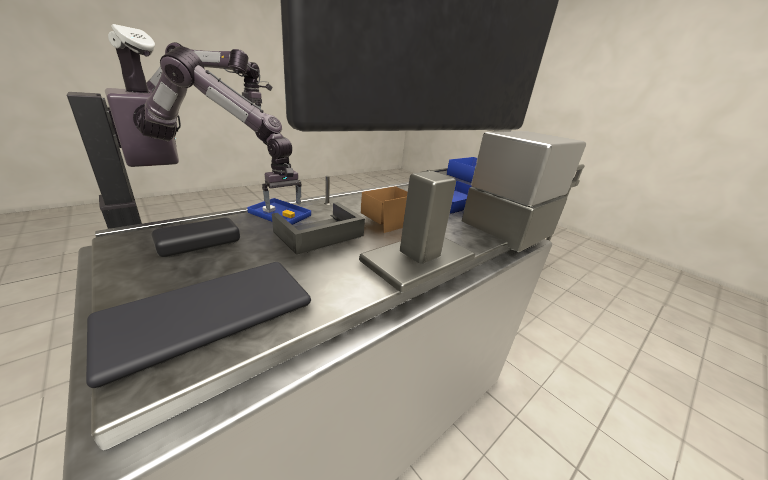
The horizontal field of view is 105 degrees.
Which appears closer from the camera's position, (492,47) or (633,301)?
(492,47)

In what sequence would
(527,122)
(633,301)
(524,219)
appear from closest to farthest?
1. (524,219)
2. (633,301)
3. (527,122)

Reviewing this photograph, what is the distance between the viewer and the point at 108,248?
853mm

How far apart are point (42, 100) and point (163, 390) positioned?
3.959 m

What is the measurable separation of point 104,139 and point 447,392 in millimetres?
1665

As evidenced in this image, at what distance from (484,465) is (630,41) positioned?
417.5 centimetres

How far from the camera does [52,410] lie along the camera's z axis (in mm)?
1360

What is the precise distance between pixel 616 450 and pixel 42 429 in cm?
262.5

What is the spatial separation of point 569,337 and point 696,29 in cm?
316.7

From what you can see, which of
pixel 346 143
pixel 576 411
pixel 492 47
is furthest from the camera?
pixel 346 143

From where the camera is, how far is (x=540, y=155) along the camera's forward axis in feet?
3.213

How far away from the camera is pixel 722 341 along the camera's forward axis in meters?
2.242

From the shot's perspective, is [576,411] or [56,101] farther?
[56,101]

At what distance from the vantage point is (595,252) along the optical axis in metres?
3.427

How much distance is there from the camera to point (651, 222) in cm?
333.2

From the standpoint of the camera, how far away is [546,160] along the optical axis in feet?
3.198

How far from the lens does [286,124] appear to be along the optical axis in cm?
431.0

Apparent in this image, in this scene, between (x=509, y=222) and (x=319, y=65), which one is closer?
(x=319, y=65)

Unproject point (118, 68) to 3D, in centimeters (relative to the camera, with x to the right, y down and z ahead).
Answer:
(-269.4, -174.0, 301.3)

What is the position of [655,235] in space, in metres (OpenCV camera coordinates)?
(3.046, -0.050, 3.332)

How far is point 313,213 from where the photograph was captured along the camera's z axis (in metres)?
1.217

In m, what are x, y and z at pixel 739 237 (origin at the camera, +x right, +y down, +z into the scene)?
(3.427, -0.024, 2.863)

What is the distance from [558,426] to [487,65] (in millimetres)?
1718
